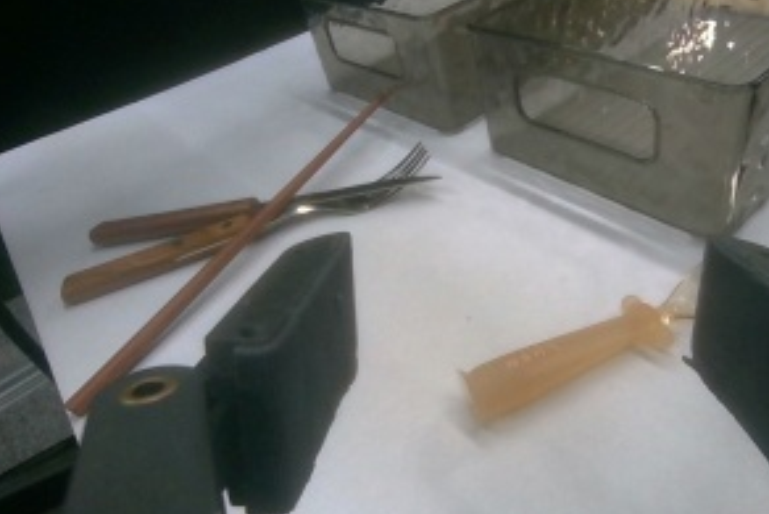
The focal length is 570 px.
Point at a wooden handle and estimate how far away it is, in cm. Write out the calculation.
Pixel: (164, 257)
Edges: (61, 294), (244, 229)
Size in pixels = √((244 - 61)² + (294 - 229)²) = 194 px
Actual size ≈ 9.4 cm
Depth = focal length × actual size / size in pixels = 570 × 9.4 / 194 = 27.6 cm
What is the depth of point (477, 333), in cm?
23.6
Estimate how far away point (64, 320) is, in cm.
28.4
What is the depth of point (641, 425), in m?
0.194
